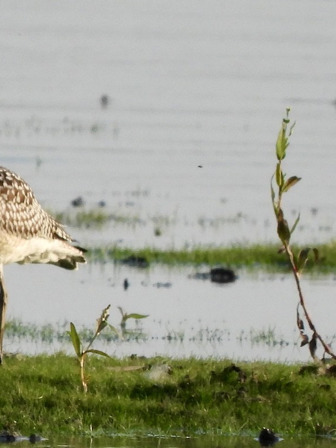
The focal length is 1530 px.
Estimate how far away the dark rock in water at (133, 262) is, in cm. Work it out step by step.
Endpoints: (120, 260), (149, 265)
Physical size ≈ 34.6 cm
Apparent size = √((149 - 120)² + (265 - 260)²) = 29 px
Depth = focal length · physical size / apparent size = 1530 · 34.6 / 29 = 1825.4 cm
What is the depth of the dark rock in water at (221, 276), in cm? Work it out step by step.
Endpoints: (209, 278), (236, 276)
Physical size ≈ 31.3 cm
Apparent size = √((236 - 209)² + (278 - 276)²) = 27 px
Depth = focal length · physical size / apparent size = 1530 · 31.3 / 27 = 1773.7 cm
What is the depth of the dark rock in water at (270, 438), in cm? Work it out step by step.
Endpoints: (257, 438), (280, 438)
Physical size ≈ 15.4 cm
Apparent size = 280 - 257 = 23 px
Depth = focal length · physical size / apparent size = 1530 · 15.4 / 23 = 1024.4 cm
